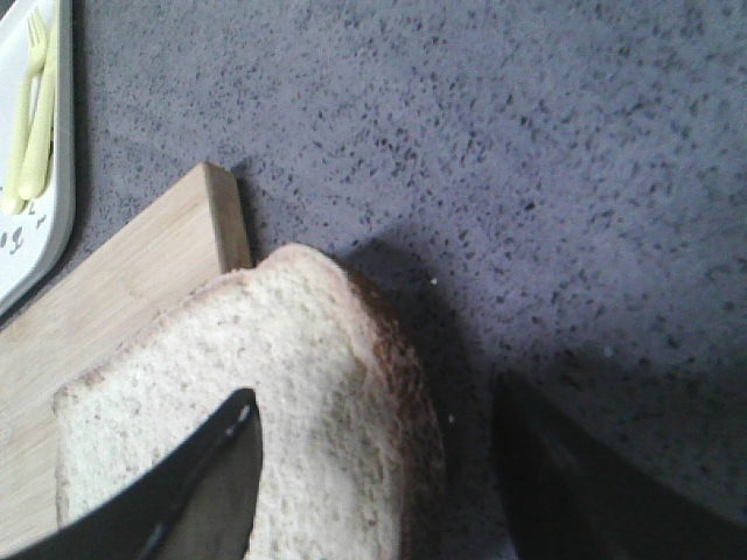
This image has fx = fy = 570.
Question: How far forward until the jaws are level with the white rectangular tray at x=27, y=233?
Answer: 23.1 cm

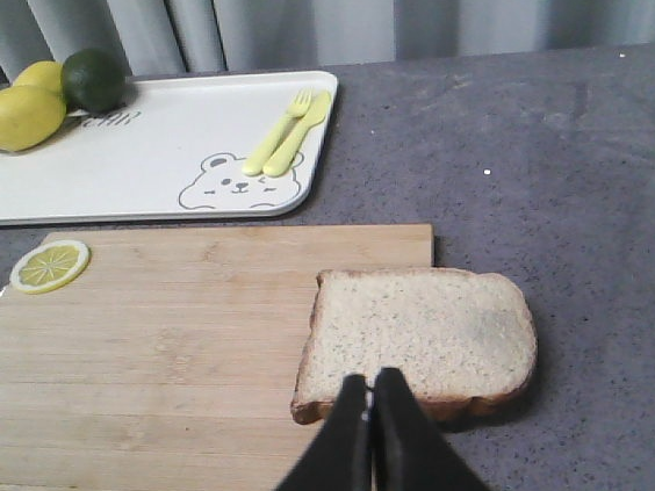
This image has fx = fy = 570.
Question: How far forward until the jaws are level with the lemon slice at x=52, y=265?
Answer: 31.9 cm

